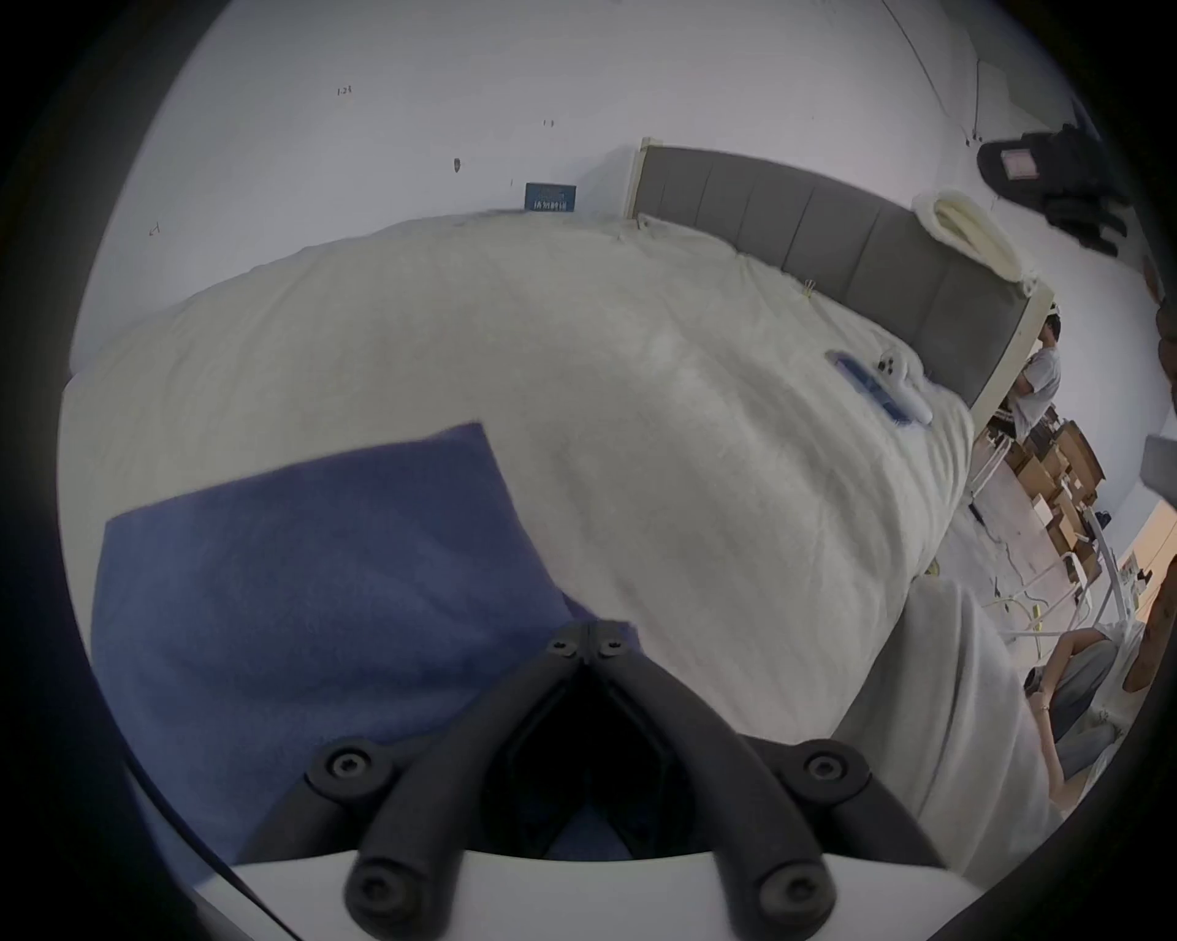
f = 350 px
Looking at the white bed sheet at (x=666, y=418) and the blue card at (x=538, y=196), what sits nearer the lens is the white bed sheet.
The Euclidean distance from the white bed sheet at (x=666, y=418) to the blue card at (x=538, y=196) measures 1081 millimetres.
